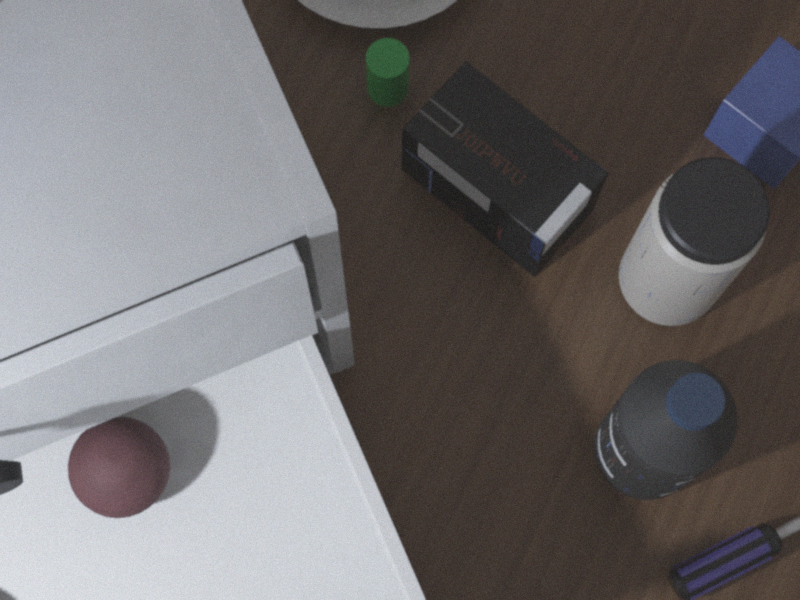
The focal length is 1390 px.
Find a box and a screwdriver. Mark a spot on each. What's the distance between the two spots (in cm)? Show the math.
Box: pixel (500, 168), depth ~ 89.2 cm
Screwdriver: pixel (729, 559), depth ~ 87.8 cm
Offset in the image plane ~ 28.8 cm
Depth offset = 89.2 - 87.8 = 1.4 cm
Distance = sqrt(offset in the image plane**2 + depth offset**2) = sqrt(28.8**2 + 1.4**2) = 28.8 cm
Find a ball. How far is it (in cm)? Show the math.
Pixel: (119, 467)
Opposite edges: (71, 488), (166, 449)
Size in pixels = sqrt((166 - 71)**2 + (488 - 449)**2) = 103 px
True size ~ 6.2 cm
Distance from the camera = focal length * true size / size in pixels = 1390 * 6.2 / 103 = 83.7 cm
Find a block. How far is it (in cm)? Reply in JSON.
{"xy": [763, 115], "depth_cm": 91.7}
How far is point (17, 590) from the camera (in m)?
0.876
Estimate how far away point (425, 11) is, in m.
0.982
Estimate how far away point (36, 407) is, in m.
0.678
